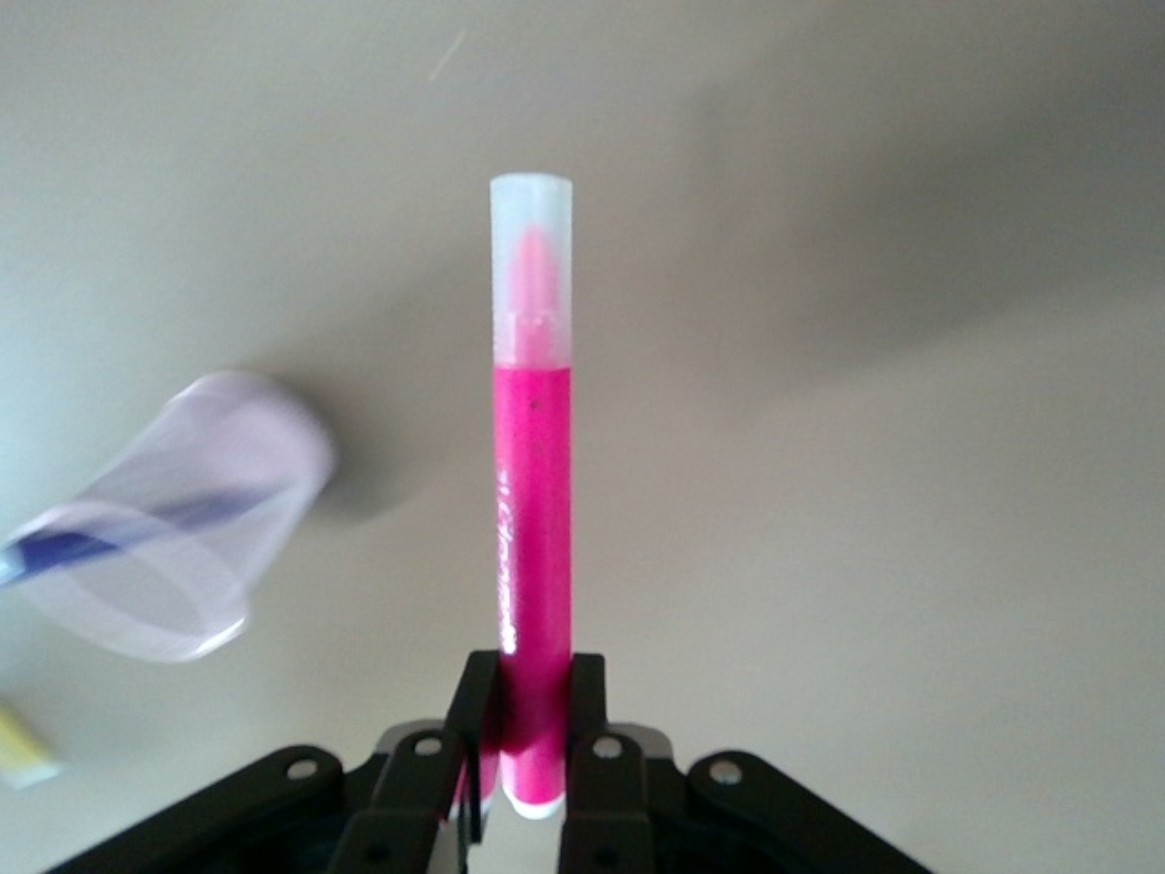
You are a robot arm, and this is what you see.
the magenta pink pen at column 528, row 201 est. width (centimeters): 1.4
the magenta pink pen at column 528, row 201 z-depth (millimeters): 124
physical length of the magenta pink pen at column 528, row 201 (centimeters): 12.8
